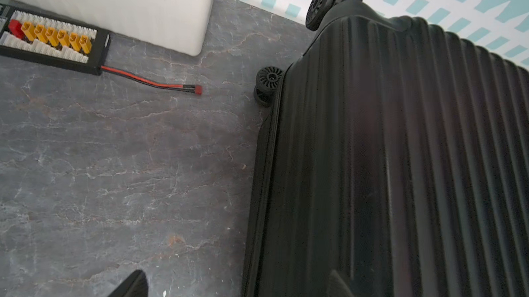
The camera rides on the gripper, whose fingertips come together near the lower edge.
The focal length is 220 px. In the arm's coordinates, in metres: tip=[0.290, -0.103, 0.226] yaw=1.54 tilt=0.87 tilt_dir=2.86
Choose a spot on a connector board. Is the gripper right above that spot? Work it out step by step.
Connector board: at (18, 33)
Going straight down, the gripper lands at: (187, 260)
Error right in the picture ≈ -0.244 m
Error up in the picture ≈ 0.265 m
Picture right, in the arm's axes = (cos(yaw), sin(yaw)) = (cos(1.54), sin(1.54)) = (0.031, 1.000)
Picture up, in the arm's axes = (-sin(yaw), cos(yaw)) = (-1.000, 0.031)
Move = error right × picture right + error up × picture up = -0.244 × (0.031, 1.000) + 0.265 × (-1.000, 0.031) = (-0.273, -0.236) m
Goal = tip + move = (0.290, -0.103) + (-0.273, -0.236) = (0.017, -0.339) m
Distance to move = √((-0.273)² + (-0.236)²) = 0.361 m
Lined up (within 0.02 m)? 0.361 ≥ 0.02, so no
